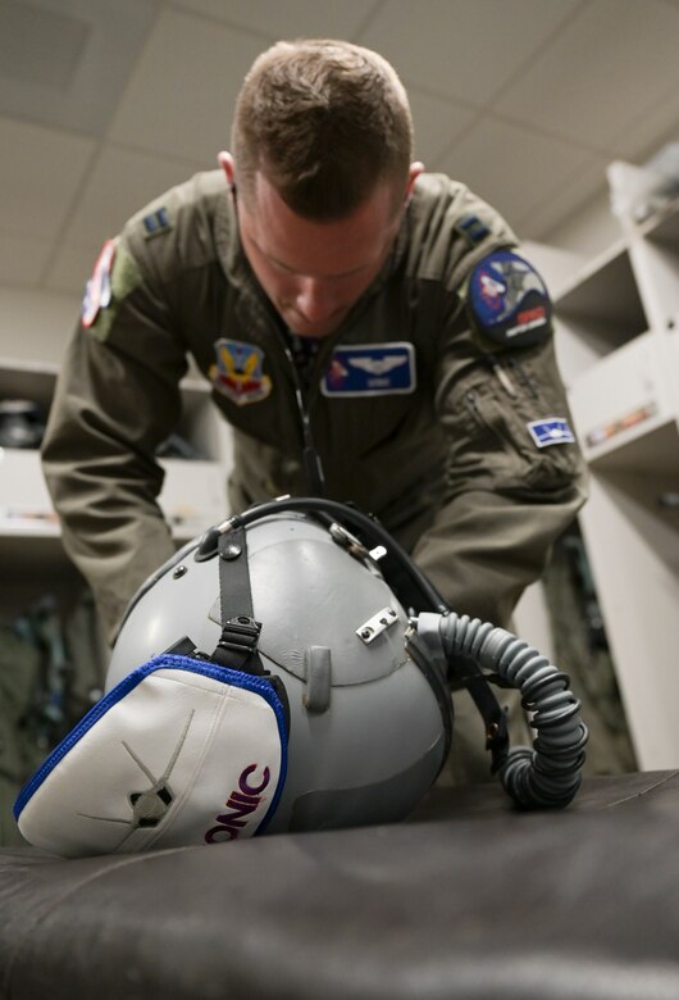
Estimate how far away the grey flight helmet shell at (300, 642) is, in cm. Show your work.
Edge pixels: (164, 566), (429, 788)
True size ≈ 25.2 cm
Apparent size = sqrt((429 - 164)^2 + (788 - 566)^2) = 346 px
Focal length ≈ 820 px
Depth = focal length * true size / apparent size = 820 * 25.2 / 346 = 59.7 cm
